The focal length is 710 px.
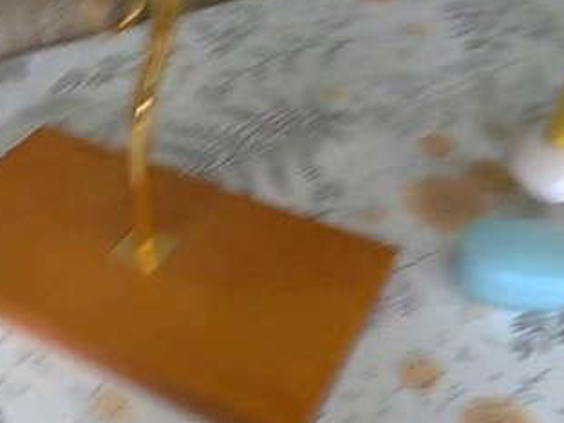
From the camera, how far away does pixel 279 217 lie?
352 mm

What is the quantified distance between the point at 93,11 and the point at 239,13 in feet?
0.386

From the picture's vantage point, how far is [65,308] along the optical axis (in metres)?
0.294

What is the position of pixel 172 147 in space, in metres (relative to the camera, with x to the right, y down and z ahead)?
(-0.066, -0.038, 0.421)

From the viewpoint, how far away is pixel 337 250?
0.338m

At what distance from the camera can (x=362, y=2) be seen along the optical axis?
58.8cm

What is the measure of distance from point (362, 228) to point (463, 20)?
266 millimetres

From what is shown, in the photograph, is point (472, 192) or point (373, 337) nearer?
point (373, 337)

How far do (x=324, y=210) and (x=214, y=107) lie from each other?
0.384 ft

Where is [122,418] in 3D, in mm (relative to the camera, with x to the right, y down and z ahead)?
(-65, 84, 274)

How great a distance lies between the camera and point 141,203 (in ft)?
1.015

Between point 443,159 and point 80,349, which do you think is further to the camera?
point 443,159

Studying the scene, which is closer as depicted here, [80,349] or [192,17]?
[80,349]

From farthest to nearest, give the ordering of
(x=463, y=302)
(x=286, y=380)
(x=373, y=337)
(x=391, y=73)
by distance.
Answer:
(x=391, y=73) → (x=463, y=302) → (x=373, y=337) → (x=286, y=380)

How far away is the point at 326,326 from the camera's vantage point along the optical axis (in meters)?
0.301

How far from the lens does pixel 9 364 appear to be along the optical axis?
0.289 meters

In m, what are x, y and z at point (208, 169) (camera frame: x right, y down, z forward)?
(-0.043, -0.024, 0.408)

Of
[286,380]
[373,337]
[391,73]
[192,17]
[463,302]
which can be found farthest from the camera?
[192,17]

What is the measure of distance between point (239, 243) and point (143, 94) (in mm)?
89

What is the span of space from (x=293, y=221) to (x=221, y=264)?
47mm

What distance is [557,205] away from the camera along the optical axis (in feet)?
1.336

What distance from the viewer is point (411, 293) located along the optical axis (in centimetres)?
34.4

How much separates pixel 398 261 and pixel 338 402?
0.308 ft
